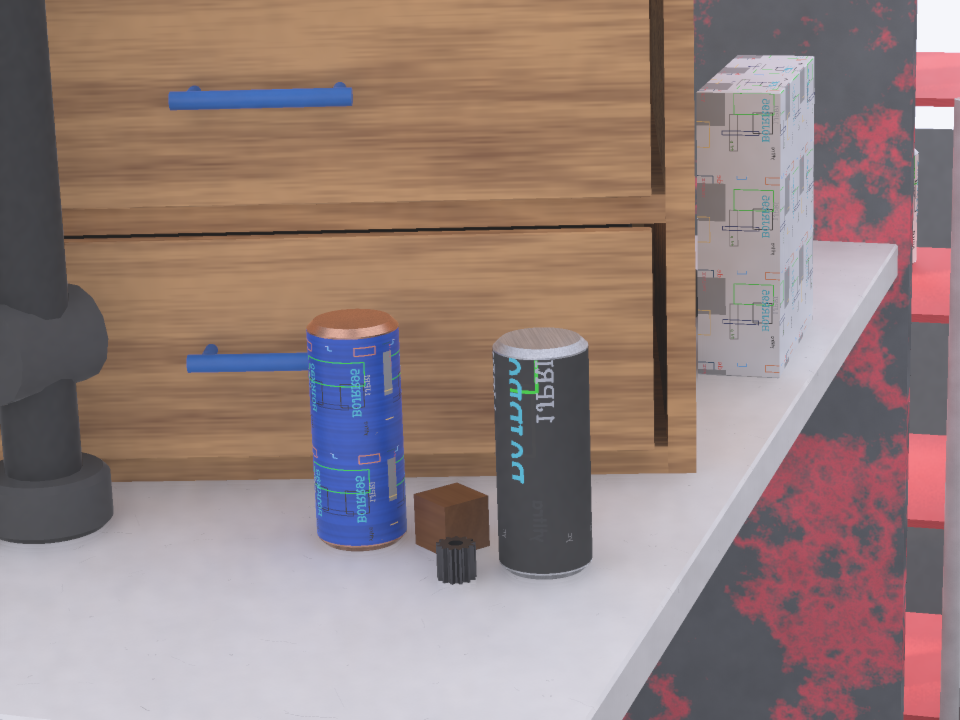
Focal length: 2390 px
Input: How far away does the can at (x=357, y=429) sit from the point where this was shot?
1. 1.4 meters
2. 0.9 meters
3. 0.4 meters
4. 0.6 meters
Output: 1
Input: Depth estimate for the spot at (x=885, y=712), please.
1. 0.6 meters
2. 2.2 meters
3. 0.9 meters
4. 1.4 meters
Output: 2
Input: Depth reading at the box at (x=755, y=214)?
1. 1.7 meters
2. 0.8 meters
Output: 1
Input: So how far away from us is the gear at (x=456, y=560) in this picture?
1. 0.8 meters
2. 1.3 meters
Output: 2
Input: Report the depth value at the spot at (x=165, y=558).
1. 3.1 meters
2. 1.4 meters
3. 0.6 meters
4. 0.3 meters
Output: 2
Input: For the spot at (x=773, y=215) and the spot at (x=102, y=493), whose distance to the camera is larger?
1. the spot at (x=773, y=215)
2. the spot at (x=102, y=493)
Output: 1
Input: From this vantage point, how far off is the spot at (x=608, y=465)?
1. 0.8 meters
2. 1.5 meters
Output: 2
